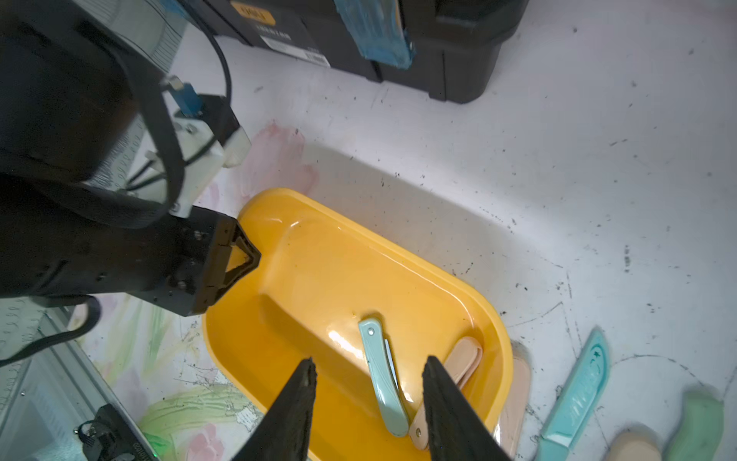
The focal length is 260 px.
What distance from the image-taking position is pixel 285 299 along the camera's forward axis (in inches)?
11.33

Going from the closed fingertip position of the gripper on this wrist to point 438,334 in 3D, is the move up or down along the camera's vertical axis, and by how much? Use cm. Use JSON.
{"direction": "down", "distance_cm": 4.0}

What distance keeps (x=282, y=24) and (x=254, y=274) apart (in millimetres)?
229

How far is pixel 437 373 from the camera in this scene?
8.3cm

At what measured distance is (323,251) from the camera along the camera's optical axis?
10.93 inches

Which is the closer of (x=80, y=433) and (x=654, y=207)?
(x=654, y=207)

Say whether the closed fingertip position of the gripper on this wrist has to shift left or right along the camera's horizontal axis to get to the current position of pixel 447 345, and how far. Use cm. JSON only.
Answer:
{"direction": "right", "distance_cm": 7.3}

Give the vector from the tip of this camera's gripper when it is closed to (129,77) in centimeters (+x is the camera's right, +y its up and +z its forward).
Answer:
(-9.4, 10.5, 0.7)

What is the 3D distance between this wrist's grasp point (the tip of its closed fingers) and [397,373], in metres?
0.169

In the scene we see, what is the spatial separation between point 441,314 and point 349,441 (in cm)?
12.8

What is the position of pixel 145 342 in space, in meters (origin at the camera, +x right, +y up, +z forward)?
(-0.304, -0.149, 0.357)

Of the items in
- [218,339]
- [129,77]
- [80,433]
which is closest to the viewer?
[129,77]

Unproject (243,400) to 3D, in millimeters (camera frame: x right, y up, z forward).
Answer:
(-140, -187, 298)

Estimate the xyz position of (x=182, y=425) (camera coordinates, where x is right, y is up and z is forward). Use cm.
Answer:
(-22.9, -23.3, 32.4)

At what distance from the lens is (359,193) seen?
0.890ft

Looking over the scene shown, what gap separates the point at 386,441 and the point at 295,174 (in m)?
0.263

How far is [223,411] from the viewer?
1.000ft

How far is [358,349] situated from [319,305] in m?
0.057

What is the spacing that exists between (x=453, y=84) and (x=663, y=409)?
10.62 inches

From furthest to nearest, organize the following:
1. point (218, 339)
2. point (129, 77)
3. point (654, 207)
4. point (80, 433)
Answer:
point (80, 433) → point (218, 339) → point (654, 207) → point (129, 77)

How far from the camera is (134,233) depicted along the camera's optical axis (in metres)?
0.148

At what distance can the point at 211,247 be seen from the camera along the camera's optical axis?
0.564ft

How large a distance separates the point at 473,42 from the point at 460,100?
0.093 m

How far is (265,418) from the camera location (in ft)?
0.220

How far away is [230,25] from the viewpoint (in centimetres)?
29.2

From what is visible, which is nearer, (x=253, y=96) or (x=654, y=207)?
(x=654, y=207)
